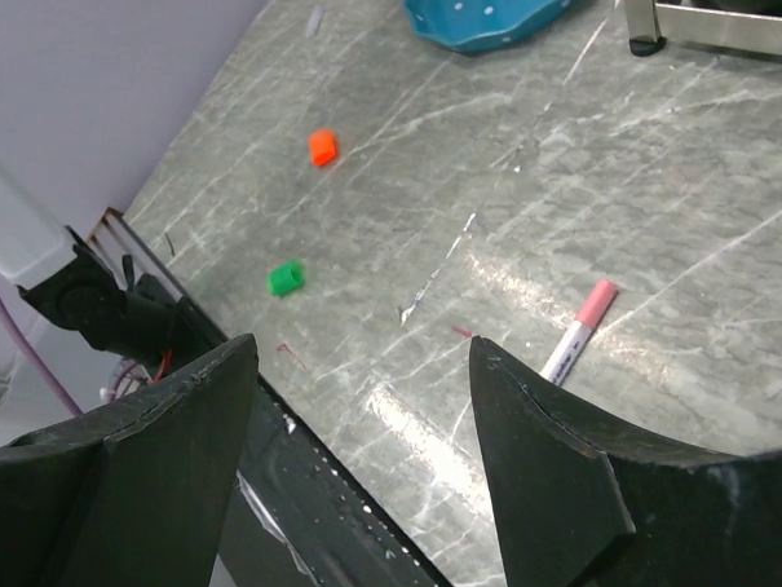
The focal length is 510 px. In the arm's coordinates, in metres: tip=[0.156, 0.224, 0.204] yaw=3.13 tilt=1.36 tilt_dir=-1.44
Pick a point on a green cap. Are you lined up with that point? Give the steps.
Green cap: at (286, 277)
Spot straight below the gripper: (558, 438)
Offset right in the picture ~ -0.217 m
Offset up in the picture ~ 0.155 m
Picture right, in the arm's axes = (cos(yaw), sin(yaw)) = (cos(3.13), sin(3.13)) = (-1.000, 0.012)
Picture up, in the arm's axes = (-sin(yaw), cos(yaw)) = (-0.012, -1.000)
Move = offset right * picture right + offset up * picture up = -0.217 * (-1.000, 0.012) + 0.155 * (-0.012, -1.000) = (0.215, -0.158) m
Goal = tip + move = (0.156, 0.224) + (0.215, -0.158) = (0.371, 0.066) m
Distance to move = sqrt(0.215**2 + (-0.158)**2) = 0.267 m
Lined up (within 0.02 m)? 0.267 >= 0.02, so no
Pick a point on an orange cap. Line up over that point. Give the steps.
Orange cap: at (321, 141)
Spot straight below the gripper: (558, 438)
Offset right in the picture ~ -0.186 m
Offset up in the picture ~ 0.298 m
Picture right, in the arm's axes = (cos(yaw), sin(yaw)) = (cos(3.13), sin(3.13)) = (-1.000, 0.012)
Picture up, in the arm's axes = (-sin(yaw), cos(yaw)) = (-0.012, -1.000)
Move = offset right * picture right + offset up * picture up = -0.186 * (-1.000, 0.012) + 0.298 * (-0.012, -1.000) = (0.182, -0.300) m
Goal = tip + move = (0.156, 0.224) + (0.182, -0.300) = (0.338, -0.076) m
Distance to move = sqrt(0.182**2 + (-0.300)**2) = 0.351 m
Lined up already (within 0.02 m)? 0.351 >= 0.02, so no
